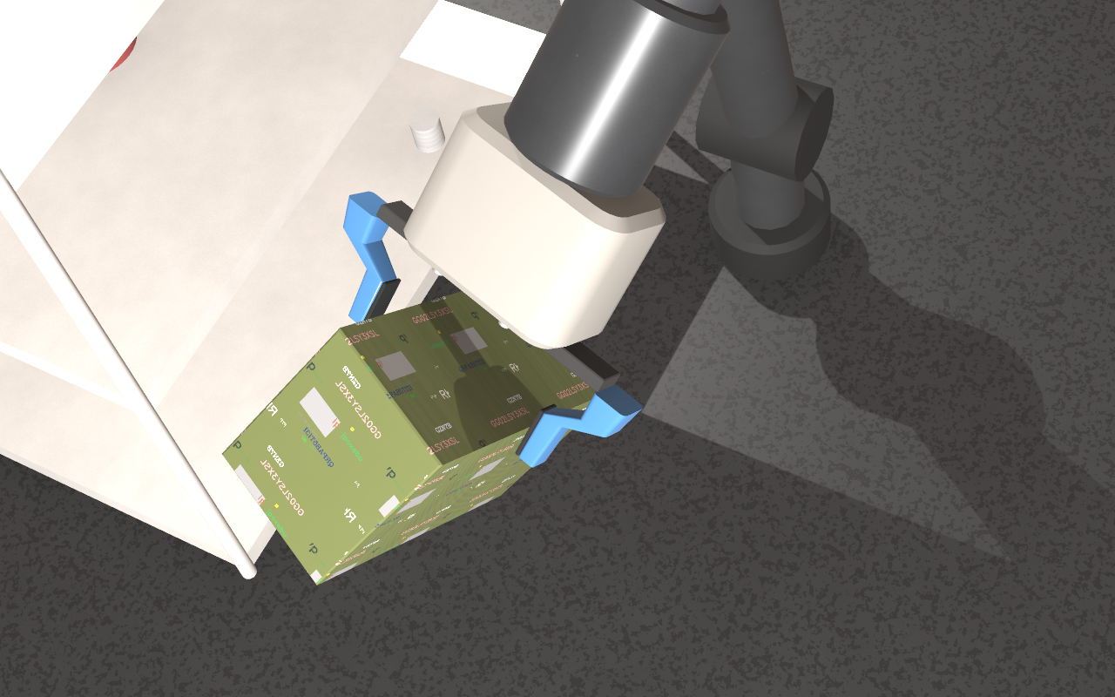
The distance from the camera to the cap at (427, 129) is 114 cm.
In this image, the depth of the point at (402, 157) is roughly 116 cm.
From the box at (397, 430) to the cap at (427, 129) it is 50 cm.
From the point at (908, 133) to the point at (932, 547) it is 28 cm.
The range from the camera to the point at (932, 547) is 100 cm.
